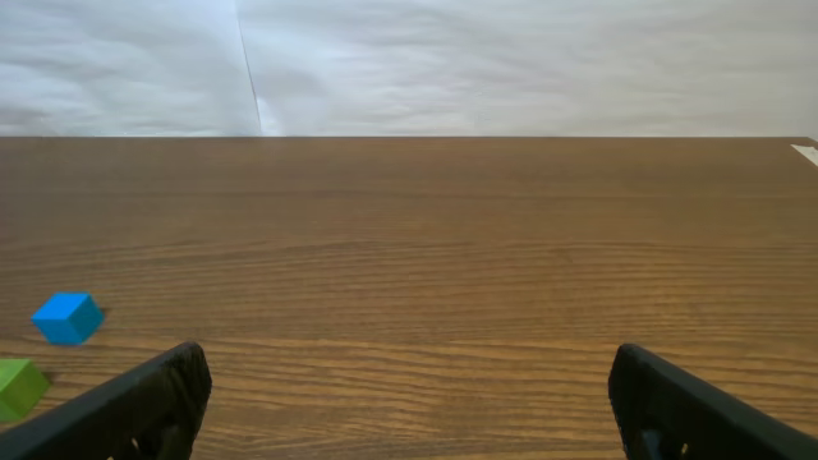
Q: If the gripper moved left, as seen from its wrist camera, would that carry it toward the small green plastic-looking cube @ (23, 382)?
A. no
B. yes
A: B. yes
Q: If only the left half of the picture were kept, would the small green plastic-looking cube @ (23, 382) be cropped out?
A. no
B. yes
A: A. no
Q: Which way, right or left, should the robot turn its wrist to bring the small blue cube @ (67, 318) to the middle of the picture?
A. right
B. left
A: B. left
